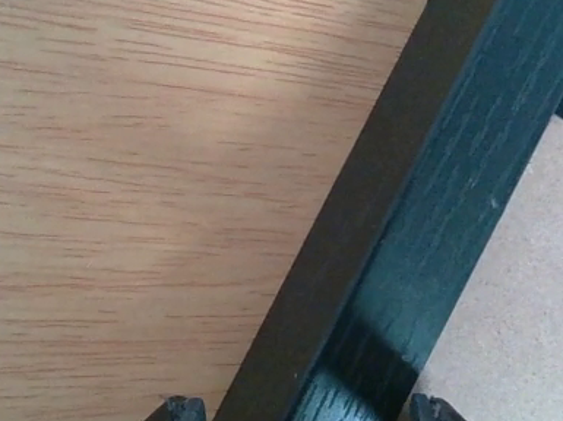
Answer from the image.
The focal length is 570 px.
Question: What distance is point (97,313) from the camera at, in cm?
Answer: 9.7 centimetres

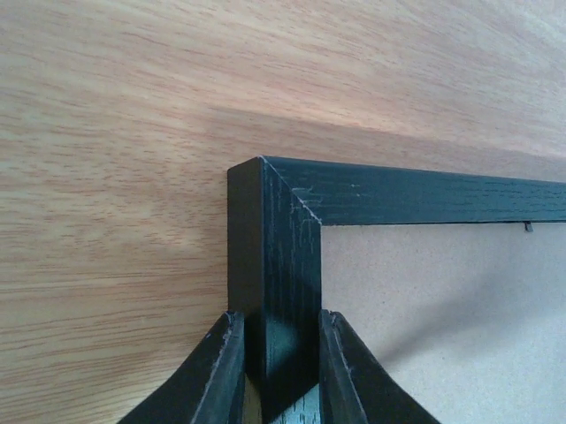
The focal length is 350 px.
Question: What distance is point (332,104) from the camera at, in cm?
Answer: 13.2 centimetres

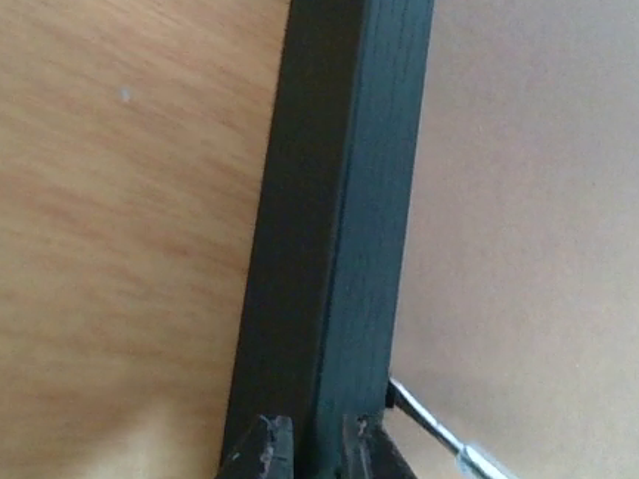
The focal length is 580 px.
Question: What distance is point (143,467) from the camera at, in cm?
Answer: 10.3 centimetres

